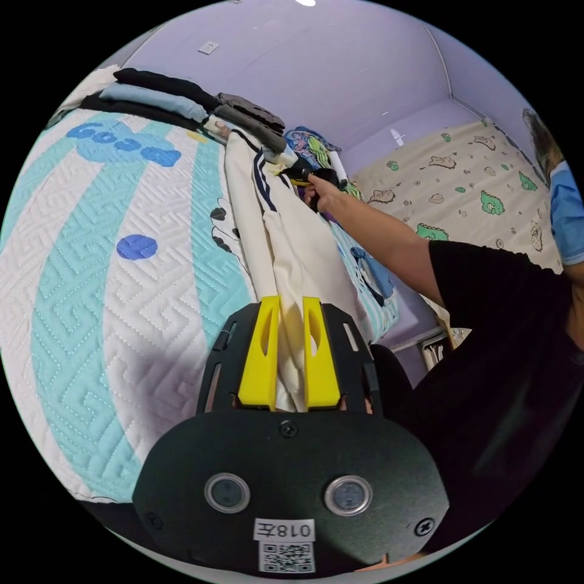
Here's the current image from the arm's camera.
[request] From where this photo was taken, how far away is the spot at (x=402, y=181)?
a. 70.5 cm
b. 110.5 cm
[reply] b.
[request] what is distance of the spot at (x=416, y=311) to the camera
a. 209.3 cm
b. 64.6 cm
c. 116.2 cm
d. 376.7 cm
[reply] c.
[request] What distance separates the spot at (x=183, y=196) from the camera?
a. 7.4 cm
b. 19.0 cm
c. 11.9 cm
[reply] b.
[request] Quick one: depth of the spot at (x=323, y=163)?
a. 193.9 cm
b. 363.9 cm
c. 103.3 cm
d. 55.0 cm
[reply] c.
